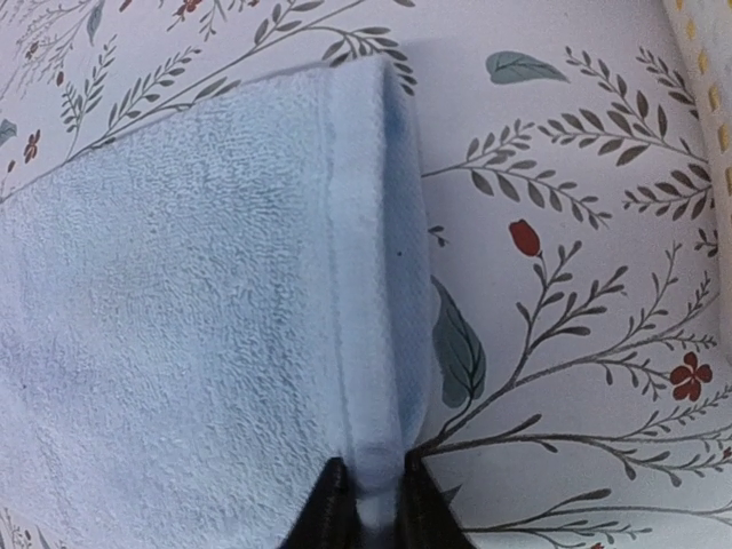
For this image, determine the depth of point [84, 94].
about 0.129 metres

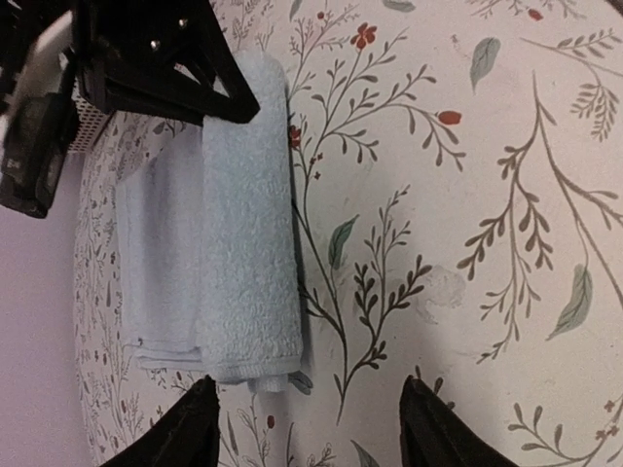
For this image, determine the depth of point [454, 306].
about 0.116 metres

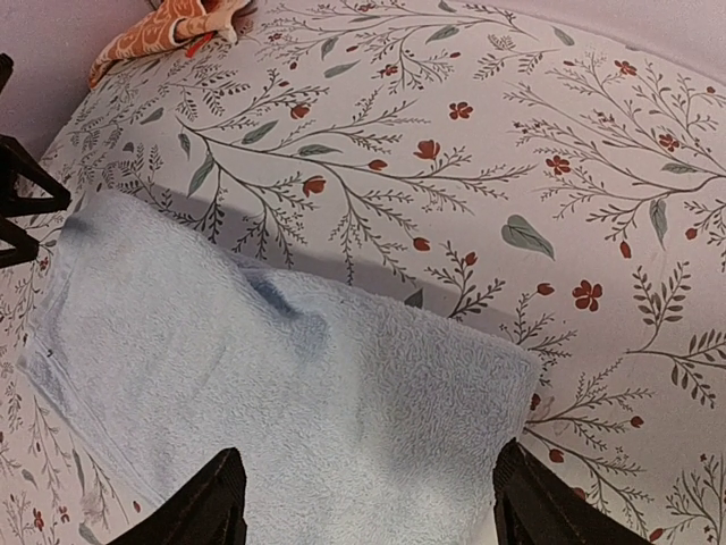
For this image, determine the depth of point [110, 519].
about 0.181 metres

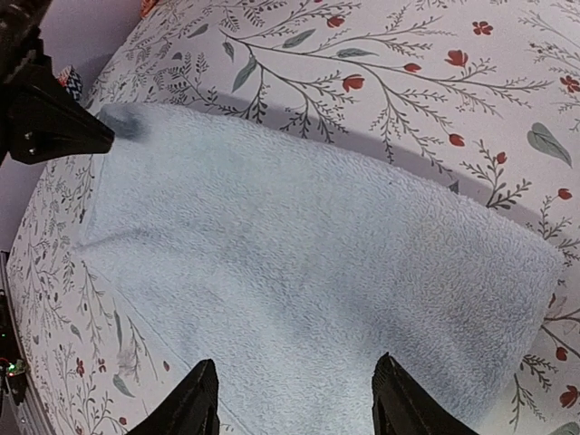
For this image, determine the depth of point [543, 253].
about 0.103 metres

